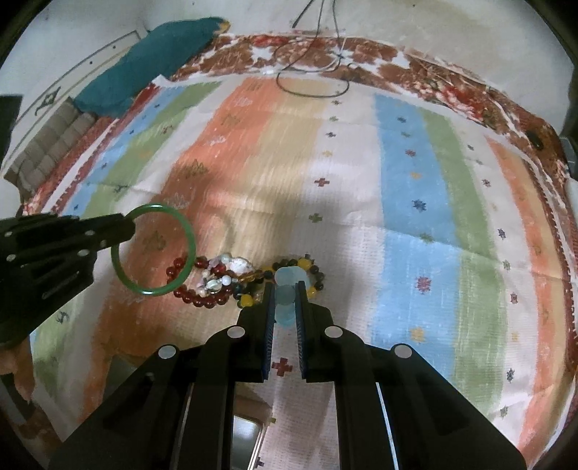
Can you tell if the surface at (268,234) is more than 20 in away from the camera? no
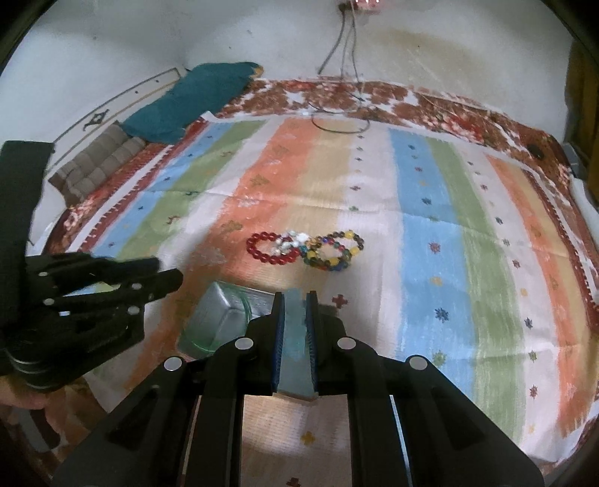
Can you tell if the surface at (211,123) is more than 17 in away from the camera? yes
